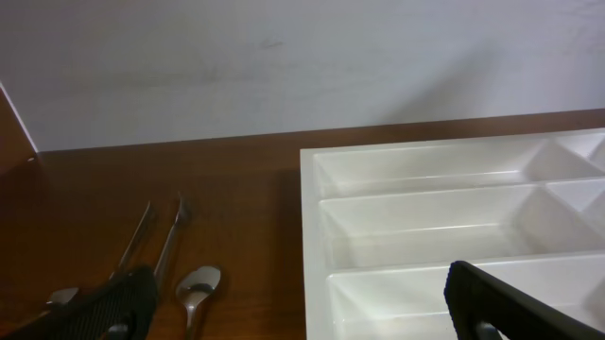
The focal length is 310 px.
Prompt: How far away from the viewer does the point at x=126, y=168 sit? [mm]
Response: 544 millimeters

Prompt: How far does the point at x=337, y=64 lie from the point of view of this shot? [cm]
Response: 57.4 centimeters

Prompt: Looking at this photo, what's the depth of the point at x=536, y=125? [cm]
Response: 58.0 centimeters

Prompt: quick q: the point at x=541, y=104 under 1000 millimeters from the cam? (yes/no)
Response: yes

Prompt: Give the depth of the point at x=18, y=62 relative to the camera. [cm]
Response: 55.6 centimeters

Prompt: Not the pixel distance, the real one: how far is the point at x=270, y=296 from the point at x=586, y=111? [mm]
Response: 726 millimeters

